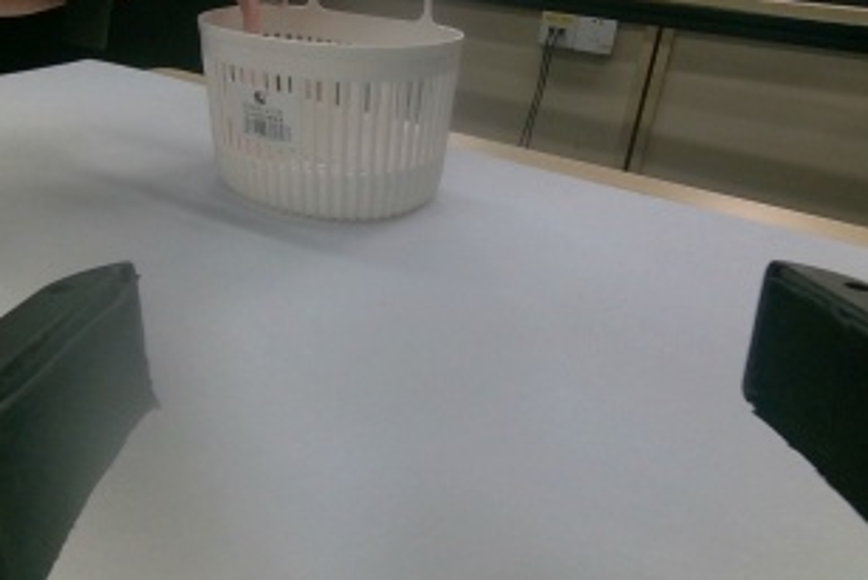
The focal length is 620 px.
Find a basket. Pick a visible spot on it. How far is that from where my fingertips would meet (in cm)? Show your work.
Where the fingertips would meet: at (437, 287), depth ~ 11.2 cm
Basket: at (329, 89), depth ~ 32.0 cm
Ahead = object depth - fingertip depth = 32.0 - 11.2 = 20.8 cm
Right of the fingertips ~ -3.9 cm
Down from the fingertips ~ -8.8 cm
Straight-line distance = sqrt(ahead**2 + right**2 + down**2) = sqrt(20.8**2 + (-3.9)**2 + (-8.8)**2) = 22.9 cm
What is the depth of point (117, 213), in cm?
35.3
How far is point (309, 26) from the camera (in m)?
0.43
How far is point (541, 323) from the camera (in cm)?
28.0
